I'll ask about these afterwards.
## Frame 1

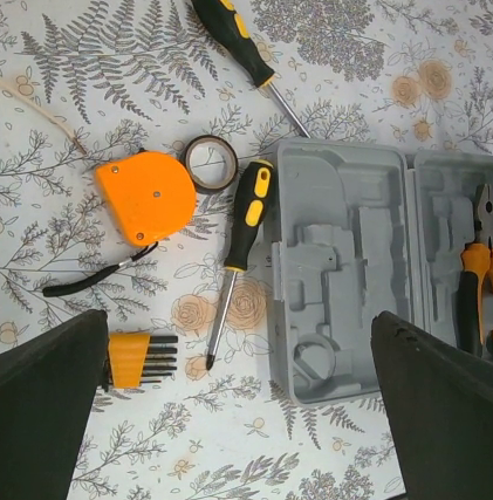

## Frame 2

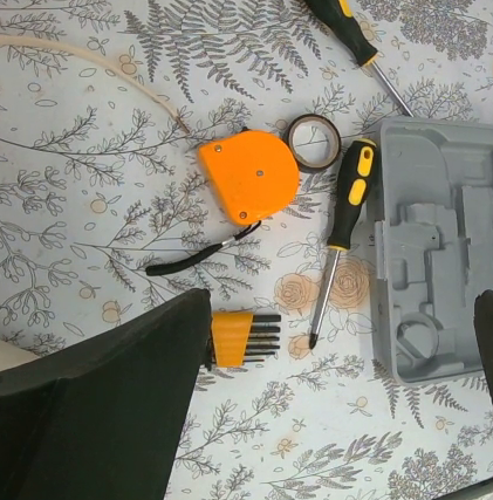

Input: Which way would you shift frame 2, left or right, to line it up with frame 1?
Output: left
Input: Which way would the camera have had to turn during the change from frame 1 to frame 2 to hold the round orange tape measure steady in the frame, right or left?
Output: right
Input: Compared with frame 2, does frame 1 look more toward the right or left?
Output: right
